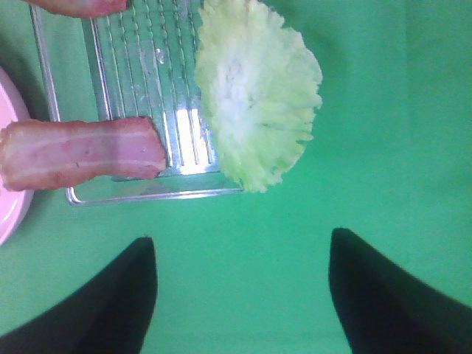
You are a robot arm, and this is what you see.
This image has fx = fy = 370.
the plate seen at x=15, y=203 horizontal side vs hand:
left
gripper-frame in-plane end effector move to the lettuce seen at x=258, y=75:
1.5 centimetres to the right, 4.4 centimetres up
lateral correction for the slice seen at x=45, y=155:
left
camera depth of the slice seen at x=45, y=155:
23.4 centimetres
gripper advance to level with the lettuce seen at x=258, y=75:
11.5 centimetres
